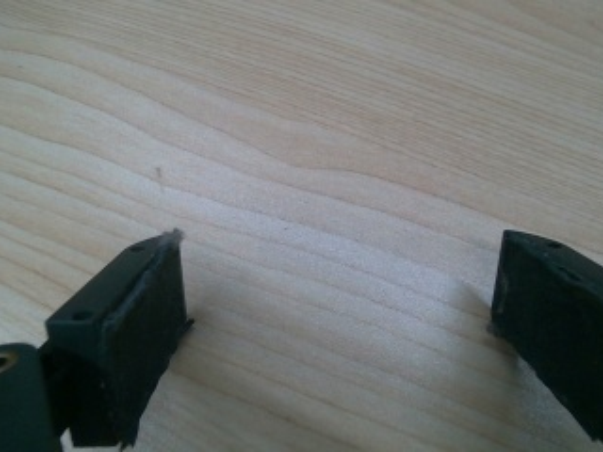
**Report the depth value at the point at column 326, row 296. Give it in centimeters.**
about 10.4cm

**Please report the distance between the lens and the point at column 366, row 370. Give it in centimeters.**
about 9.5cm

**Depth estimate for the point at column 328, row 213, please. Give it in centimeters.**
about 11.6cm

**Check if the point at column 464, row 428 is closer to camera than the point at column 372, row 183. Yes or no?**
yes

